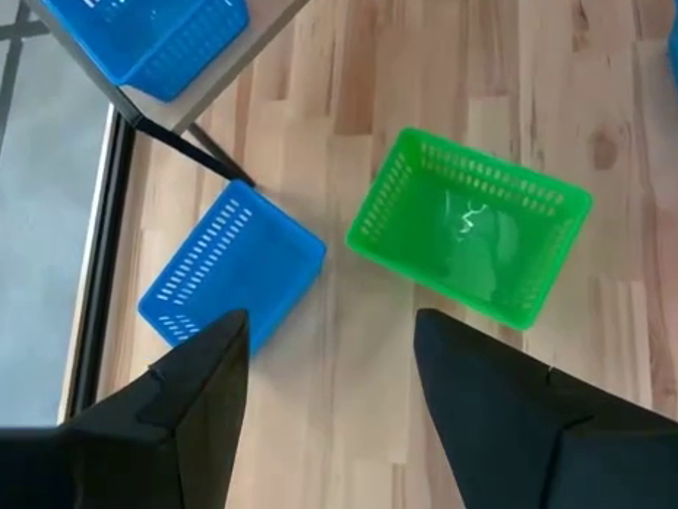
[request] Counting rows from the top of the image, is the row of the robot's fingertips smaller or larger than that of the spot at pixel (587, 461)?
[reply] The row number is smaller for the robot's fingertips.
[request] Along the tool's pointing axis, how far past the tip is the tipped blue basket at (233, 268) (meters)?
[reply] Still 0.340 meters.
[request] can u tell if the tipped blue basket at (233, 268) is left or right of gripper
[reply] That's left.
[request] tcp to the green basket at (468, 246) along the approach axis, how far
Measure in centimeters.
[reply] 29.0 centimeters forward.
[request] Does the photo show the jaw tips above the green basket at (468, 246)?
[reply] No.
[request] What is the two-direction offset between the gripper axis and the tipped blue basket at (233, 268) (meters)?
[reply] Move 0.075 meters left and 0.123 meters down.
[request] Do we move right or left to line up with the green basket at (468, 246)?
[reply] Right, no doubt.
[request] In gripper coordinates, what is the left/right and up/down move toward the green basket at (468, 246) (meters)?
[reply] It's 0.138 meters right and 0.082 meters down.
